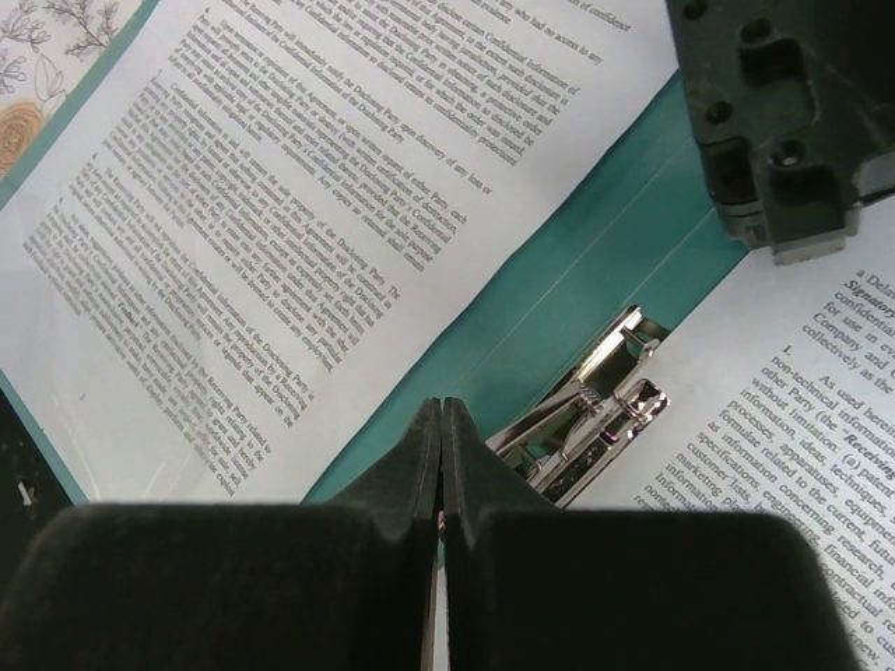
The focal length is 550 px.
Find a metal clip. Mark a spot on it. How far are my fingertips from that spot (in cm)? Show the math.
Where the fingertips would meet: pixel (442, 412), depth ≈ 14.9 cm
Metal clip: pixel (564, 443), depth ≈ 17.1 cm
Ahead = object depth − fingertip depth = 17.1 − 14.9 = 2.2 cm
Right of the fingertips ≈ 3.8 cm
Down from the fingertips ≈ 1.3 cm
Total distance = √(ahead² + right² + down²) = √(2.2² + 3.8² + 1.3²) = 4.6 cm
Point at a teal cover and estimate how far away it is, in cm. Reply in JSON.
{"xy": [638, 238], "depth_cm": 17.5}
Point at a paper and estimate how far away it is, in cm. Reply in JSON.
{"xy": [294, 182], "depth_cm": 21.4}
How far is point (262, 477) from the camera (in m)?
0.200
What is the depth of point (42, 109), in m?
0.261
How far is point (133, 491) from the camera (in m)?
0.215
